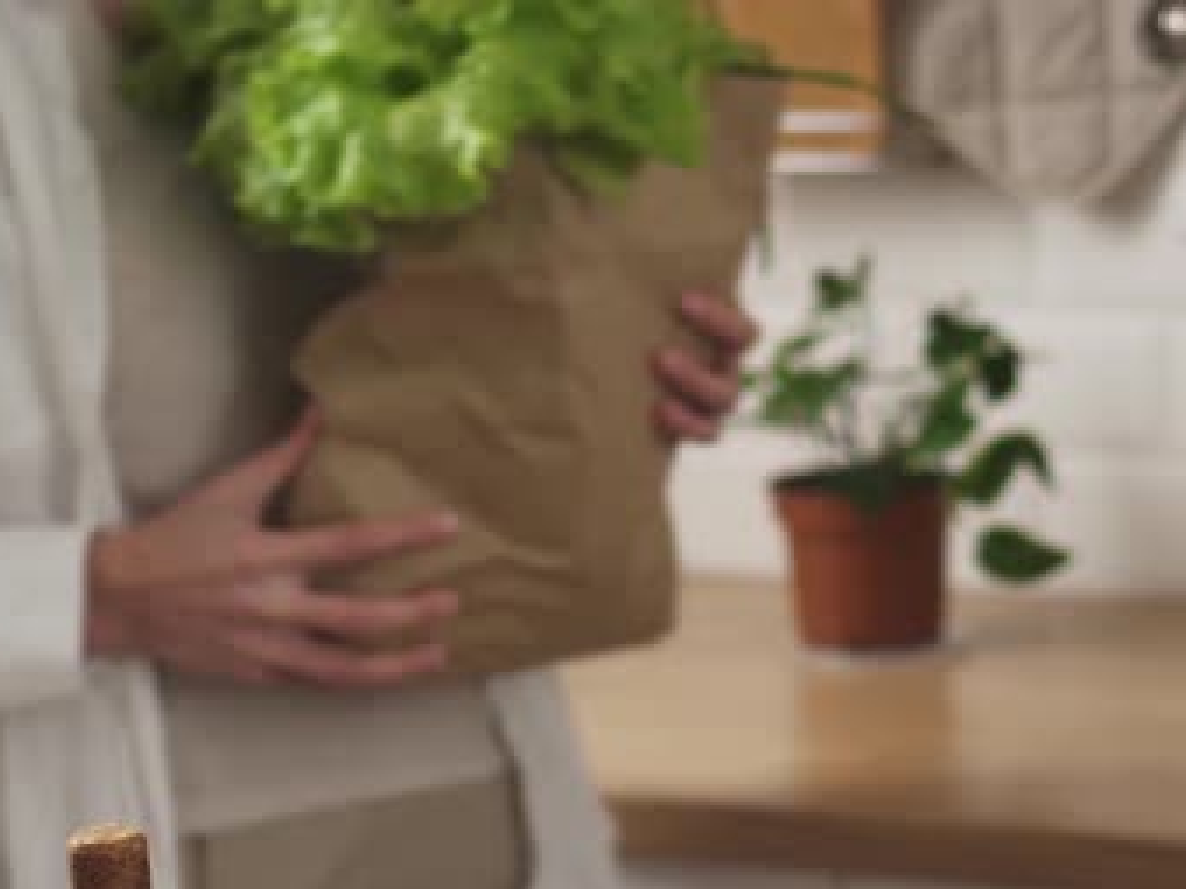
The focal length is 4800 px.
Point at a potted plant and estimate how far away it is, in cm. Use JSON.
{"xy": [893, 467], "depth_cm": 342.8}
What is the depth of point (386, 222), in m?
2.749
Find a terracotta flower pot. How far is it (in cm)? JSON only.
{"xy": [865, 565], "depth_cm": 342.0}
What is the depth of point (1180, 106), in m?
3.516
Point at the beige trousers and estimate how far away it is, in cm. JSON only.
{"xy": [376, 887], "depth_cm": 292.4}
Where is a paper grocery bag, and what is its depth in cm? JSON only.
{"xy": [537, 393], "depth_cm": 278.7}
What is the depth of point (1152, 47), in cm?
349.6
